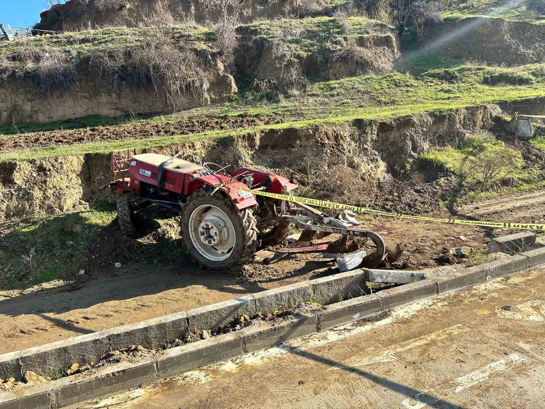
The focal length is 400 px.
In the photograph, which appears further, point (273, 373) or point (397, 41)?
point (397, 41)

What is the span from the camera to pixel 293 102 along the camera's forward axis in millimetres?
15906

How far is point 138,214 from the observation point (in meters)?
8.12

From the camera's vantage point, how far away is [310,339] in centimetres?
471

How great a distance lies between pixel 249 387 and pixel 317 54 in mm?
17372

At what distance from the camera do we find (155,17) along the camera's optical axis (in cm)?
2338

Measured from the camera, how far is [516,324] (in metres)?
4.84

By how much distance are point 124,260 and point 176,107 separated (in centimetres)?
992

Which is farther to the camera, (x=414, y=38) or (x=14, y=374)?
(x=414, y=38)

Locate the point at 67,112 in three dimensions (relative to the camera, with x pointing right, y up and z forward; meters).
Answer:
(-8.14, 3.66, 15.73)

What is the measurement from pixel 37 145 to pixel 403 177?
10.3 m

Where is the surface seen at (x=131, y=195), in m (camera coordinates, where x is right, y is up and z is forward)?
(-2.69, 0.17, 7.58)

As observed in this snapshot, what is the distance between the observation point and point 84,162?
29.3 feet

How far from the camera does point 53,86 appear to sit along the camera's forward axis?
51.2 ft

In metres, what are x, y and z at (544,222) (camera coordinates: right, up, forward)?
(5.92, -0.38, 8.62)

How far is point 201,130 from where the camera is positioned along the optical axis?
40.0 feet

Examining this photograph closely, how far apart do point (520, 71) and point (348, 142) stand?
1327 centimetres

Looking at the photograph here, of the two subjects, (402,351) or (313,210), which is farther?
(313,210)

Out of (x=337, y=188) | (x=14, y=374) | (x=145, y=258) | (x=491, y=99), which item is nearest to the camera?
(x=14, y=374)

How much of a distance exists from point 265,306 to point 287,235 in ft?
7.77

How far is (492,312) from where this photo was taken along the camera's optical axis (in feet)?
16.8

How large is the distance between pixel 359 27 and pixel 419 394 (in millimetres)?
21366

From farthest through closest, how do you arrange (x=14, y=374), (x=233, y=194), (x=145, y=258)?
(x=145, y=258)
(x=233, y=194)
(x=14, y=374)
